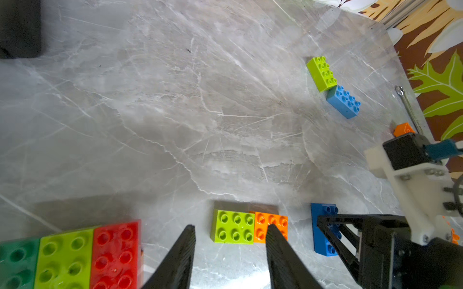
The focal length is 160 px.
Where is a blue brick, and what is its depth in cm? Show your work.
Pixel: (340, 98)
Opposite edges: (330, 89), (357, 114)
Apparent size = sqrt((357 - 330)**2 + (114 - 89)**2) = 37 px
Physical size ~ 7.0 cm
Distance from the camera = focal length * physical size / apparent size = 160 * 7.0 / 37 = 30.3 cm
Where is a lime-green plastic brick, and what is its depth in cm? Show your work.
Pixel: (232, 230)
Opposite edges: (212, 225), (253, 228)
Apparent size = sqrt((253 - 212)**2 + (228 - 225)**2) = 41 px
Physical size ~ 5.0 cm
Distance from the camera = focal length * physical size / apparent size = 160 * 5.0 / 41 = 19.5 cm
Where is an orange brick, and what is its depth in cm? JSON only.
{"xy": [266, 219], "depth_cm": 20.3}
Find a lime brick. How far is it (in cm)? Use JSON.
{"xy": [65, 250], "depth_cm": 12.2}
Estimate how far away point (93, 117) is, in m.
0.184
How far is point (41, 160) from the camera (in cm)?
16.0
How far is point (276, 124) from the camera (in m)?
0.272
